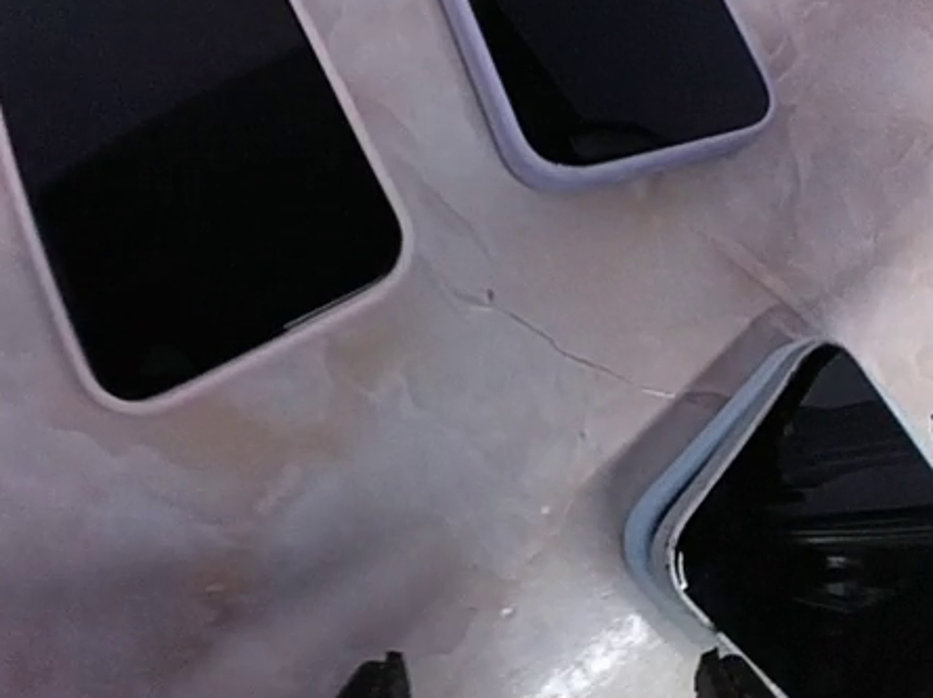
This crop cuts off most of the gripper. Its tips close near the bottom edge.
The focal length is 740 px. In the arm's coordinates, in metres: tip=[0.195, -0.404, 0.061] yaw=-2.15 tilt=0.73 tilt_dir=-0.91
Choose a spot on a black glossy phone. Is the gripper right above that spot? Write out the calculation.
Black glossy phone: at (613, 68)
Going straight down, the gripper lands at: (477, 628)
Gap right in the image ≈ 0.031 m
Gap up in the image ≈ 0.126 m
Image right, in the arm's axes = (cos(yaw), sin(yaw)) = (cos(-2.15), sin(-2.15)) = (-0.547, -0.837)
Image up, in the arm's axes = (-sin(yaw), cos(yaw)) = (0.837, -0.547)
Move = gap right × image right + gap up × image up = 0.031 × (-0.547, -0.837) + 0.126 × (0.837, -0.547) = (0.089, -0.095) m
New position = tip + move = (0.195, -0.404) + (0.089, -0.095) = (0.284, -0.499) m
Length of the move = √(0.089² + (-0.095)²) = 0.130 m
Lined up (within 0.02 m)? 0.130 ≥ 0.02, so no
